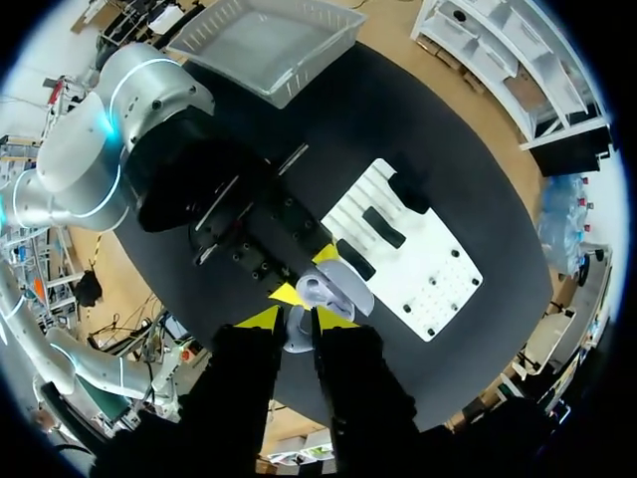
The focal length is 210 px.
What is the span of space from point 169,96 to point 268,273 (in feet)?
0.511

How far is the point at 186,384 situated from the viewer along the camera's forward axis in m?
0.391

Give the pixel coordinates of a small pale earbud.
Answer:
(296, 335)

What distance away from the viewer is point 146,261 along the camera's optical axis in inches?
13.86

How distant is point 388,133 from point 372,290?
24.5 centimetres

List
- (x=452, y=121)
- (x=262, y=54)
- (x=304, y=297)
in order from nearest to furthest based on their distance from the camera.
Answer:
1. (x=304, y=297)
2. (x=452, y=121)
3. (x=262, y=54)

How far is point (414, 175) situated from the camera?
286 mm

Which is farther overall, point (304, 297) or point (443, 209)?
point (443, 209)

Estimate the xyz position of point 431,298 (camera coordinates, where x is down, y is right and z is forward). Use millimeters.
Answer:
(109, 208, 293)

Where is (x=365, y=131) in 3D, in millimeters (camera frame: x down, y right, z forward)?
(-155, 92, 289)

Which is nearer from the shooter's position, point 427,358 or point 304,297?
point 304,297

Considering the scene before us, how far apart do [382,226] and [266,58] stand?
373mm

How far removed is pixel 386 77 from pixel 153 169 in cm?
37.8

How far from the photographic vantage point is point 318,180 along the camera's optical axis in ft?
0.998

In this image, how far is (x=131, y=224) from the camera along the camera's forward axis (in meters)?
0.348

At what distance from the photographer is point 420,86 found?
26.7 centimetres

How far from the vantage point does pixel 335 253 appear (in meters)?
0.142

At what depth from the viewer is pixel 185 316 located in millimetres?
353
